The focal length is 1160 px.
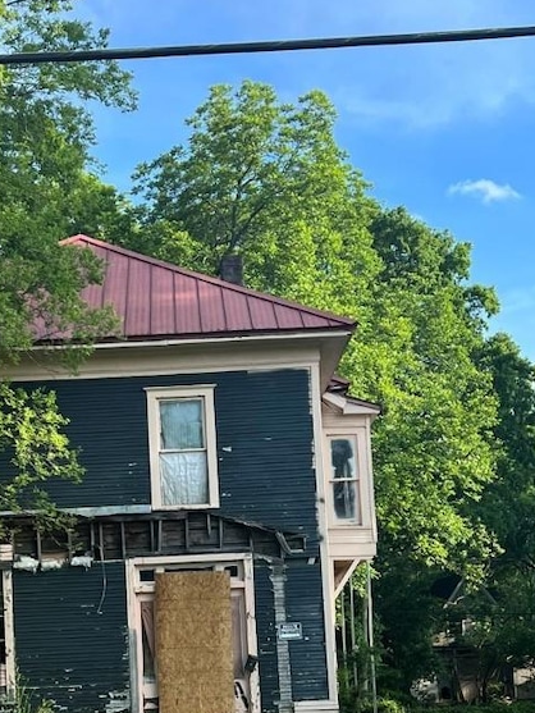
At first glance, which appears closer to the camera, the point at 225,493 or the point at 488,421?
the point at 225,493

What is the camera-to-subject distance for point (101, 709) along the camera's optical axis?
18.4 meters

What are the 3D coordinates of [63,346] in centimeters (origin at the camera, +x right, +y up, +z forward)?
(-327, 15, 1860)

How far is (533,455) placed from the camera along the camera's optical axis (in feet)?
138

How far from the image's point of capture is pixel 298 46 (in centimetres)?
736

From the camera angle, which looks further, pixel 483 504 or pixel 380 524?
pixel 483 504

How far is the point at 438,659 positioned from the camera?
37.3m

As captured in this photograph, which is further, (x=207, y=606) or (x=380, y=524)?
(x=380, y=524)

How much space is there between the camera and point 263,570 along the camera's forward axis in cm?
1903

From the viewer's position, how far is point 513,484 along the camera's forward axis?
4046 cm

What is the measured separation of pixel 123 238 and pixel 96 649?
594 inches

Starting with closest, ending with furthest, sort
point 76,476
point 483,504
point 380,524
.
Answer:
point 76,476
point 380,524
point 483,504

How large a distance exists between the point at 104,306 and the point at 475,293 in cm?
2642

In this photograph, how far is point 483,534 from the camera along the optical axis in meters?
35.2

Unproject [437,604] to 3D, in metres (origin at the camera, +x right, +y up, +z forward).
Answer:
(5.62, -8.19, 38.01)

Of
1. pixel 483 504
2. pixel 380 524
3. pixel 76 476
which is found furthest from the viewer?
pixel 483 504

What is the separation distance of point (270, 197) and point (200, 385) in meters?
12.9

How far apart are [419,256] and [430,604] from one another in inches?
457

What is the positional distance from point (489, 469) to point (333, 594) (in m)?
11.7

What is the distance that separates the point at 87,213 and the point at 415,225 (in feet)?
72.1

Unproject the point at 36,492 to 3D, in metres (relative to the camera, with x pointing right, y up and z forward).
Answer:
(-3.83, -2.23, 18.93)

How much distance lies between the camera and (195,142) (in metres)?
31.9

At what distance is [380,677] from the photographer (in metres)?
34.9
